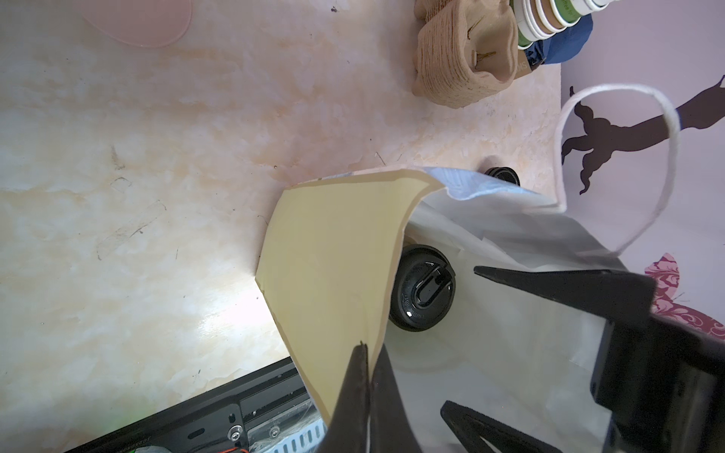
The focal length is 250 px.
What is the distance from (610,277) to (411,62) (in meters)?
0.373

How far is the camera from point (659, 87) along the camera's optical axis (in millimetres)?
515

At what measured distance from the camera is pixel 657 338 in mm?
131

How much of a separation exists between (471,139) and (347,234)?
425 mm

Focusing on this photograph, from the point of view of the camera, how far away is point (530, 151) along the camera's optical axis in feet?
1.833

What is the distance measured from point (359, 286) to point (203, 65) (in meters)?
0.295

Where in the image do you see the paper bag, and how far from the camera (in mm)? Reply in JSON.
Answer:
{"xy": [333, 255], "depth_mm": 128}

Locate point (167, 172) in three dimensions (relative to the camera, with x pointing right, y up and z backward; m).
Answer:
(-0.204, 0.042, -0.259)

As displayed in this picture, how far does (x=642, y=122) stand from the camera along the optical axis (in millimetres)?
544

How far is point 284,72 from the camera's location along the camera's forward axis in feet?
1.002

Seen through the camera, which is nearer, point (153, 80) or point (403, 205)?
point (403, 205)

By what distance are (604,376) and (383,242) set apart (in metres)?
0.157

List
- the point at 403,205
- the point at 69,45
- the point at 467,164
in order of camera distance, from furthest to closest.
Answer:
1. the point at 467,164
2. the point at 69,45
3. the point at 403,205

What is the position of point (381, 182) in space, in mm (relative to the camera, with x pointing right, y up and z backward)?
(7, 14, -110)

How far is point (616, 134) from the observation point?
1.914 ft

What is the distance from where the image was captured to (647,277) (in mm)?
111

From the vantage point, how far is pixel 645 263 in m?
0.573

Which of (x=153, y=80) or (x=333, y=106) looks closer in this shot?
(x=153, y=80)
